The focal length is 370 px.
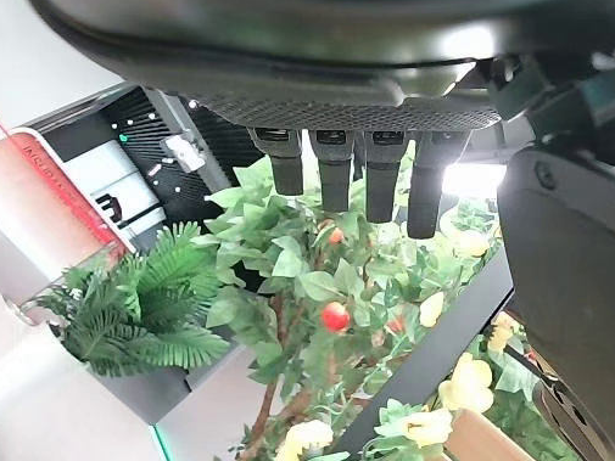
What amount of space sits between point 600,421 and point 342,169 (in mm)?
118

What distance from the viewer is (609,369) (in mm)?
68

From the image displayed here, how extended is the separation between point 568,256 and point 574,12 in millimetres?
42

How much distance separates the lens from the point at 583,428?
0.090m

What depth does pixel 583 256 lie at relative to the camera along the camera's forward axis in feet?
0.200

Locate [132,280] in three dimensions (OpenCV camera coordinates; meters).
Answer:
(-0.522, 0.151, 1.184)

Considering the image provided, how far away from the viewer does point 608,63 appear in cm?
4.8

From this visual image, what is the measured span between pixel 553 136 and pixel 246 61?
5.2cm

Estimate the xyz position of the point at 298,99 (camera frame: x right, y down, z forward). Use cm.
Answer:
(-0.1, -2.2, 6.3)

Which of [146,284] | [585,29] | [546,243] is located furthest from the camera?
[146,284]

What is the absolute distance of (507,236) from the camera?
81 mm

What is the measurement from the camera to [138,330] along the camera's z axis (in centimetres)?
124.5

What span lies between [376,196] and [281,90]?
0.359ft

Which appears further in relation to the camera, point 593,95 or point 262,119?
point 262,119

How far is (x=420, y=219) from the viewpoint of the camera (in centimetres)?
16.4

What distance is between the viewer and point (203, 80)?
0.061 m

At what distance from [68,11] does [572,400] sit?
129 millimetres

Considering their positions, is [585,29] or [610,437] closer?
[585,29]

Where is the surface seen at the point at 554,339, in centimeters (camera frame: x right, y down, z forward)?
(5.8, 2.6, 8.1)

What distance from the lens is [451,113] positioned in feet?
0.245

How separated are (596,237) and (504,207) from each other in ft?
0.068

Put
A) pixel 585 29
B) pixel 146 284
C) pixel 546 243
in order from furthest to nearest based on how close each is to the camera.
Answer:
pixel 146 284 → pixel 546 243 → pixel 585 29

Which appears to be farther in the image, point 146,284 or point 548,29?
point 146,284
